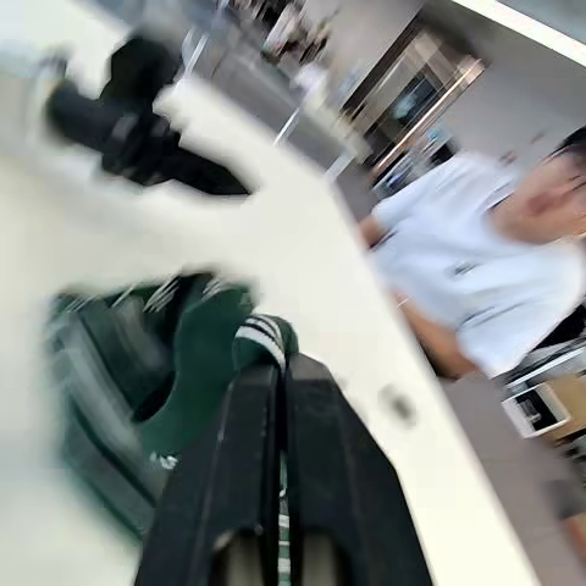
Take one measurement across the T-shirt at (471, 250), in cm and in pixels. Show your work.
Real size ≈ 48.6 cm
Opposite edges: (406, 188), (553, 327)
Size in the image = sqrt((553 - 406)^2 + (327 - 188)^2) = 202 px
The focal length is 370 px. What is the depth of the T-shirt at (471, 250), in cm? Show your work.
Depth = focal length * real size / size in the image = 370 * 48.6 / 202 = 89.0 cm
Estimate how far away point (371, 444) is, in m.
0.07
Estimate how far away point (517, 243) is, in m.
0.84
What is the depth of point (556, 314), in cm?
82.8
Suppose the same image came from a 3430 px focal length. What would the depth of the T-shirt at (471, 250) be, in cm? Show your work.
Depth = focal length * real size / size in the image = 3430 * 48.6 / 202 = 825.2 cm
